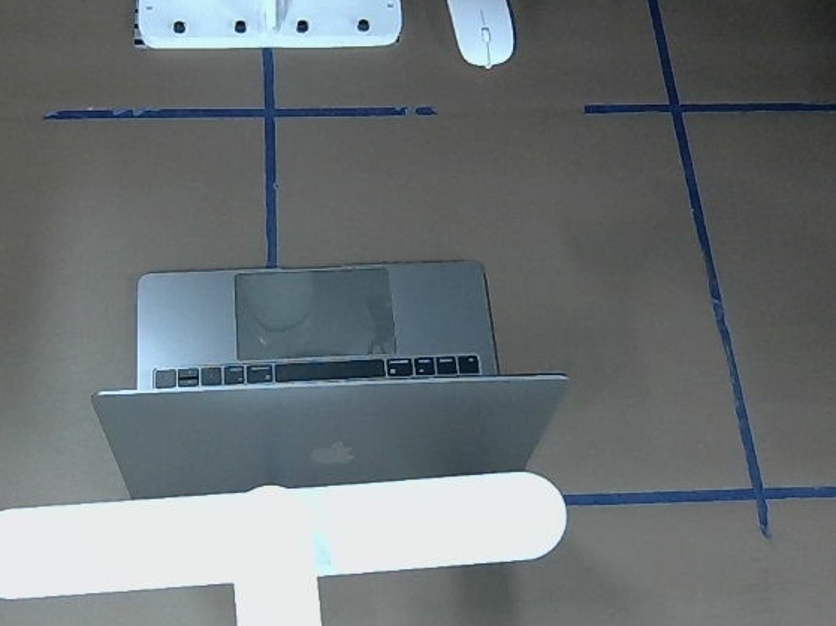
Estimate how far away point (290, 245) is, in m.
0.936
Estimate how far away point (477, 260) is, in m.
0.937
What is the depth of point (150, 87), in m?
1.005
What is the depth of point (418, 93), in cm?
101.7
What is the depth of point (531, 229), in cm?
96.0
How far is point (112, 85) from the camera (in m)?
1.008
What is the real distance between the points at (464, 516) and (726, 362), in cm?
52.0
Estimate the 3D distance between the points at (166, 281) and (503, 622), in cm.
40.9
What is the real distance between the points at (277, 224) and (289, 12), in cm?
23.9
